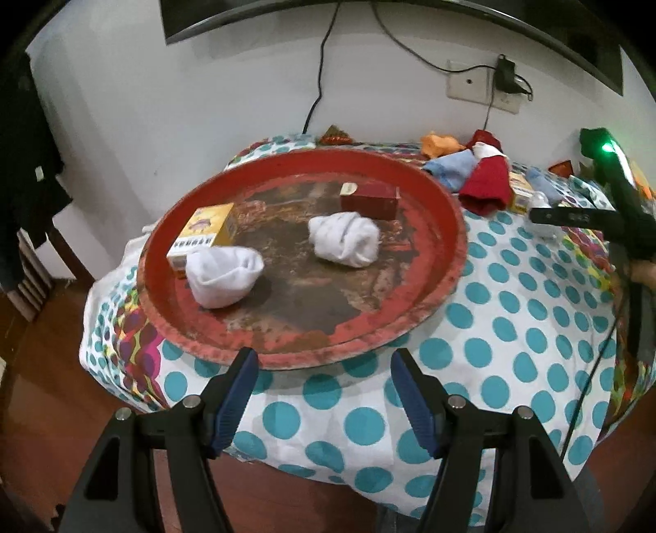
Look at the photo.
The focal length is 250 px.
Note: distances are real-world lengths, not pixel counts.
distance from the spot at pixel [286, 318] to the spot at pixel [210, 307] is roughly 62 mm
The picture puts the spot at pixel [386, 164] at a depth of 298 mm.
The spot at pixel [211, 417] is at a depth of 67 mm.
